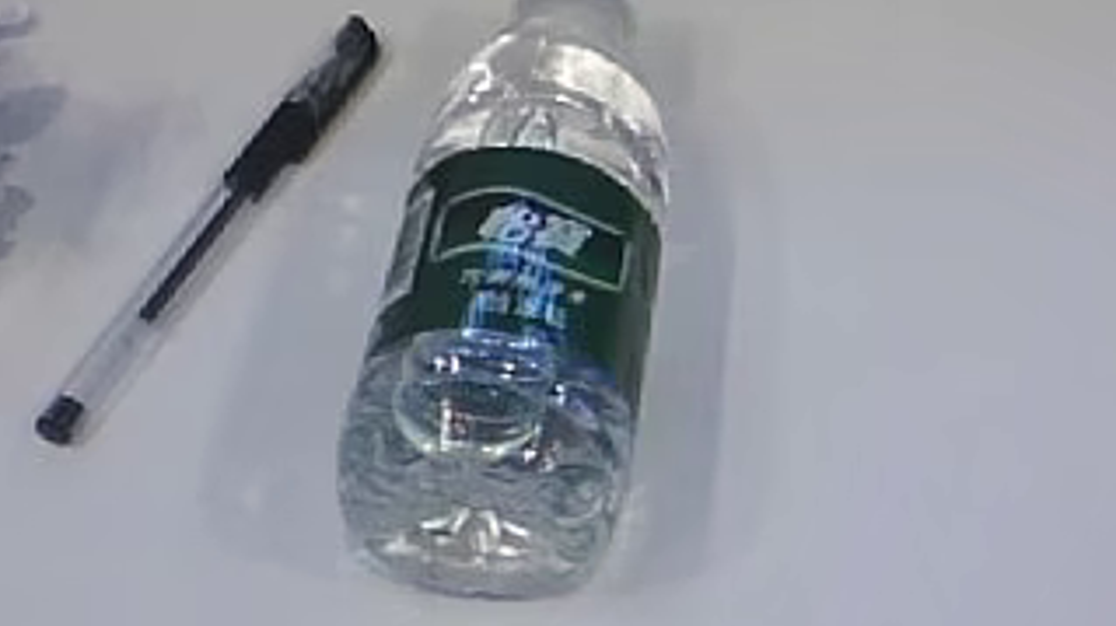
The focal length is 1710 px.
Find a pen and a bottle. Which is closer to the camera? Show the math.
Pen: at (316, 96), depth ≈ 46.0 cm
Bottle: at (495, 400), depth ≈ 34.0 cm
Compare the depths: 34.0 < 46.0
Answer: bottle
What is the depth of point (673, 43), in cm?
49.0
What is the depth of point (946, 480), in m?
0.398
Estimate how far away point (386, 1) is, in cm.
49.7
